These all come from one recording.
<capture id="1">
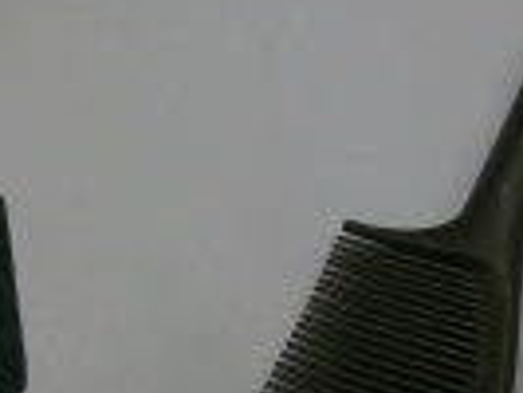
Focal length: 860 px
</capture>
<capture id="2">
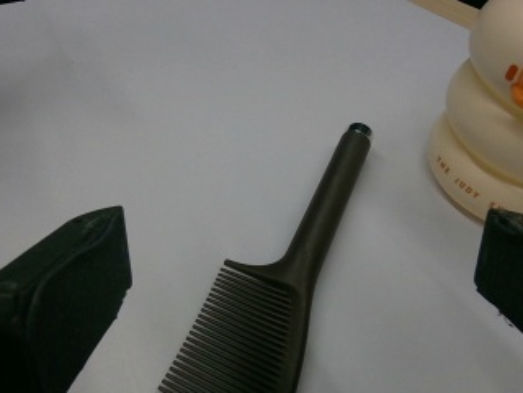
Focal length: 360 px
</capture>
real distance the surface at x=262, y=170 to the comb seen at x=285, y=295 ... 9 centimeters
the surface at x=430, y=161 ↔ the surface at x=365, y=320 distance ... 11 centimeters
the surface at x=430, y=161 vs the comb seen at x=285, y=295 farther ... The surface at x=430, y=161
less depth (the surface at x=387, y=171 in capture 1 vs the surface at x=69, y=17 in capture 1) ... The surface at x=387, y=171 in capture 1
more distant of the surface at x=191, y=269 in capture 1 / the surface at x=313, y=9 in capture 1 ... The surface at x=313, y=9 in capture 1
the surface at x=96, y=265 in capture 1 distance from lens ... 22 centimeters
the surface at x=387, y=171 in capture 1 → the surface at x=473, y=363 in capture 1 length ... 7 centimeters
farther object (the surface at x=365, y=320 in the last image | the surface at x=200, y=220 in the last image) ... The surface at x=200, y=220 in the last image
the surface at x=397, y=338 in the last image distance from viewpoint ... 15 centimeters
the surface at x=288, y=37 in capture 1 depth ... 28 centimeters
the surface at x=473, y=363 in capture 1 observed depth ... 18 centimeters
